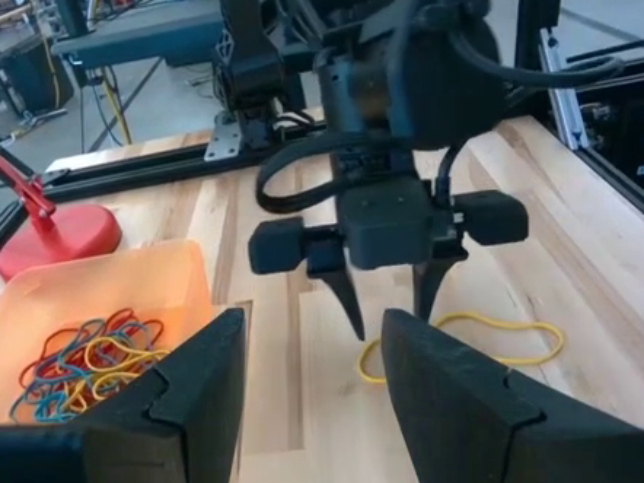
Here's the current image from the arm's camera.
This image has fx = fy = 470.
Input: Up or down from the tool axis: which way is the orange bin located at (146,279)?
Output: down
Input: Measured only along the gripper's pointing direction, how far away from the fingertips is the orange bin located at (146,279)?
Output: roughly 12.1 inches
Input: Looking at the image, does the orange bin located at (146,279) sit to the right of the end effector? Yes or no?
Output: no
